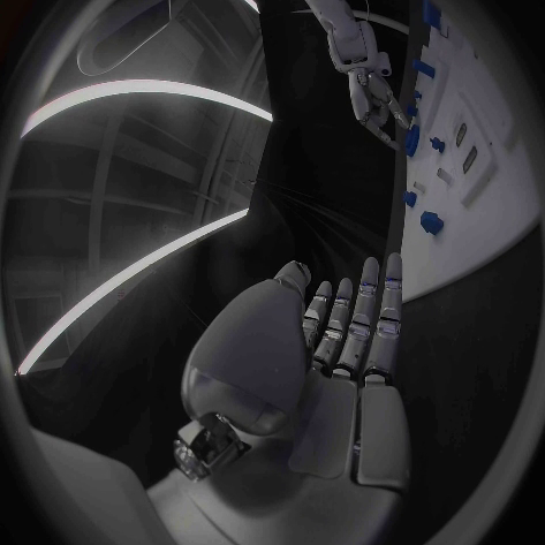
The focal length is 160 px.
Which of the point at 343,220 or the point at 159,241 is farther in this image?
the point at 159,241

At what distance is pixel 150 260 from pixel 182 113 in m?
1.565

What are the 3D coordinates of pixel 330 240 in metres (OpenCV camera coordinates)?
(0.417, -0.188, 1.093)

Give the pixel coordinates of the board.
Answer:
[485,191]

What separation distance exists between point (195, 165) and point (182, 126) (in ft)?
1.608

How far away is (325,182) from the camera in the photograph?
3.991 ft

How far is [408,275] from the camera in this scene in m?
0.154

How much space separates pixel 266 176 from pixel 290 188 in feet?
0.960

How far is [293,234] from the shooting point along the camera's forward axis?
1197 millimetres

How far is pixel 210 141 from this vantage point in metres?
1.968

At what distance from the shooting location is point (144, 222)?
5.086ft

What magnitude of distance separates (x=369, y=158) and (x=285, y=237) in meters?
0.875

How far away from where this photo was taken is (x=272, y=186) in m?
1.425

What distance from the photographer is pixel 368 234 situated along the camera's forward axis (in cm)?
104.6

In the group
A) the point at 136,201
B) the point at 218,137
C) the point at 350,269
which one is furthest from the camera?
the point at 218,137

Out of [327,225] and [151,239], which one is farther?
[151,239]

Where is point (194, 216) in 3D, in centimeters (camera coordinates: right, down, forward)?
(-119.5, -68.9, 219.0)

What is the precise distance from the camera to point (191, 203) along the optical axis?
208.1 cm
